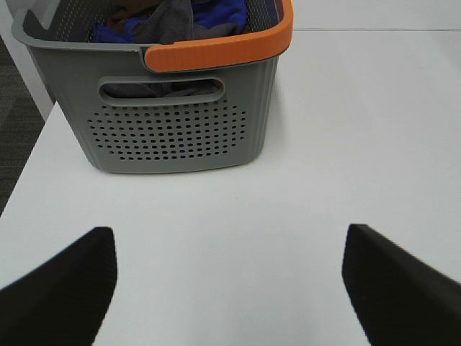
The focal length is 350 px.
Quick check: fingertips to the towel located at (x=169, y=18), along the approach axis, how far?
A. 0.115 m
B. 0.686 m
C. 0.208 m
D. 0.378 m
D
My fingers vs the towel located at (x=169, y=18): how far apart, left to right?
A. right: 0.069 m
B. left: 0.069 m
B
